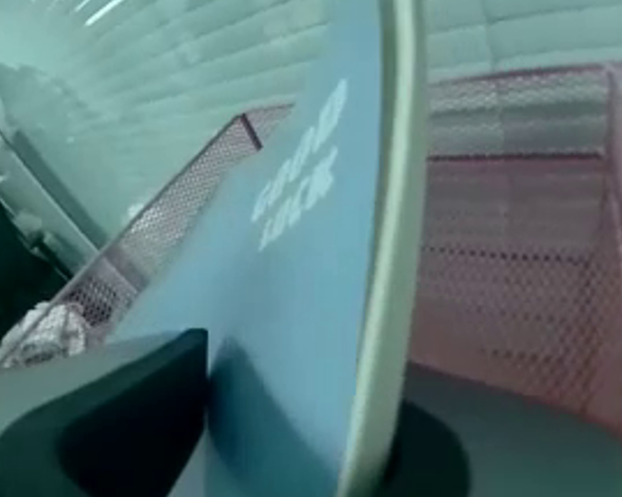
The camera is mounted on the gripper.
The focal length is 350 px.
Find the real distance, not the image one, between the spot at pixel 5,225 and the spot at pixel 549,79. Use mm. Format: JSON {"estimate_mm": 1869}
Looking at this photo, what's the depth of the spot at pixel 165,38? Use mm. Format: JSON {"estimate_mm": 272}
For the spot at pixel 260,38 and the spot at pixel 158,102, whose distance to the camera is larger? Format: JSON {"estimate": "spot at pixel 158,102"}
